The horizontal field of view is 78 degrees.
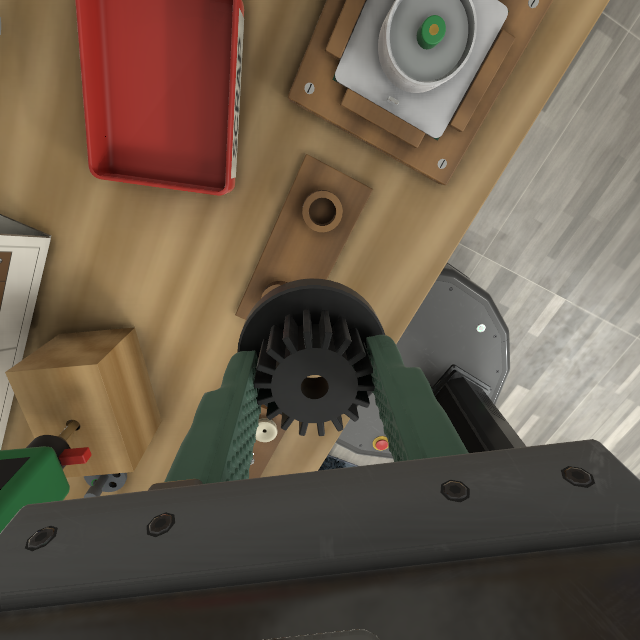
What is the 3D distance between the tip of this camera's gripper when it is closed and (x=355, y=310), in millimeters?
28

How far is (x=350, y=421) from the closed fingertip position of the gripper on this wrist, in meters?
0.899

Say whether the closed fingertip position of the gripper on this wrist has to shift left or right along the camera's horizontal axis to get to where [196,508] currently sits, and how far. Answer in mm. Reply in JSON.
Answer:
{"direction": "left", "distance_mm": 19}

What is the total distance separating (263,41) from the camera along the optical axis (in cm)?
27.9

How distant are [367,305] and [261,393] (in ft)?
0.180

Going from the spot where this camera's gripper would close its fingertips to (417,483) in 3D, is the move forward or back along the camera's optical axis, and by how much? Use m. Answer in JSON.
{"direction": "back", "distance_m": 0.094}

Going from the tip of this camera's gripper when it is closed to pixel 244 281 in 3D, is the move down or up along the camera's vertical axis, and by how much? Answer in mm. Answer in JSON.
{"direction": "up", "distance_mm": 53}

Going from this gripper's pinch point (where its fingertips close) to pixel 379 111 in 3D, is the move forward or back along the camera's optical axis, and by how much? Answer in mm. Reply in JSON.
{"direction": "forward", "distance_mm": 114}

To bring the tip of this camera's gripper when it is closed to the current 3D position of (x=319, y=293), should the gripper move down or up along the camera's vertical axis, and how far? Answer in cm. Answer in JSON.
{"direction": "up", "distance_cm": 2.9}

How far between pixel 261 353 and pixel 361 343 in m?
0.038

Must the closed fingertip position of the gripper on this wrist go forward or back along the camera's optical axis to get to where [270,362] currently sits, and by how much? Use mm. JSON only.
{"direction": "back", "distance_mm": 18}

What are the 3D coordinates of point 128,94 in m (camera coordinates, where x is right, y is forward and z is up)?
(-0.140, 0.286, 0.165)

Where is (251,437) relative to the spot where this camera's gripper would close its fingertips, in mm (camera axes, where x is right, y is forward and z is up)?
(-20, -33, -21)

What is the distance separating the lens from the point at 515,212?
3.540ft

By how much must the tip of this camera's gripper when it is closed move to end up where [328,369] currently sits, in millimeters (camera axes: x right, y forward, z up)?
(6, -21, 1)

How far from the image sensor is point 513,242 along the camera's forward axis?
1.111m

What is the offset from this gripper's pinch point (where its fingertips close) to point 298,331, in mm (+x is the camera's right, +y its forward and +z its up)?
(-6, -8, 14)

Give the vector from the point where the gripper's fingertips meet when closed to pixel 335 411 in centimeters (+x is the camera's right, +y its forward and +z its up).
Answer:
(0.8, -1.4, -1.6)

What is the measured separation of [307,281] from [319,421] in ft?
0.183

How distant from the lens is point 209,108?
0.291 m
